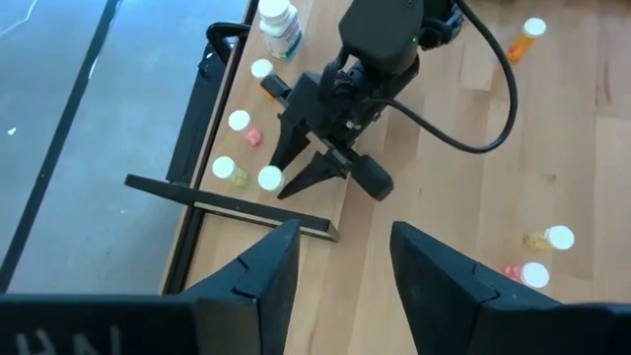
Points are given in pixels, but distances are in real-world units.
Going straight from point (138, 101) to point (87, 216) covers 55.2 centimeters.
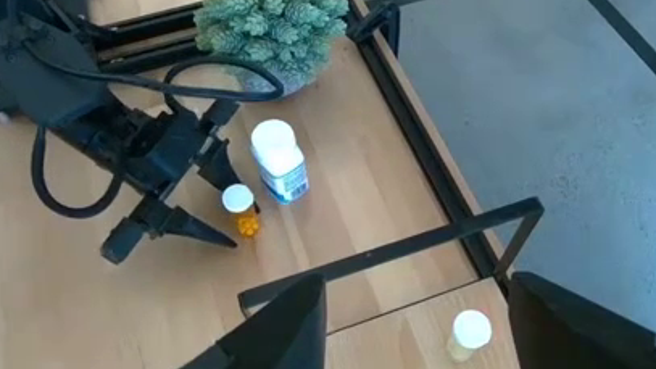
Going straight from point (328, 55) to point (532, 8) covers 158.5 centimeters.
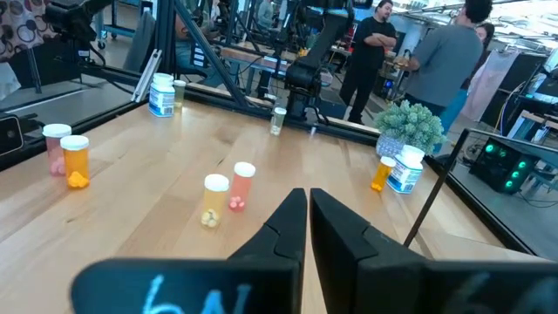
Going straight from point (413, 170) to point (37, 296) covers 54.0 centimeters.
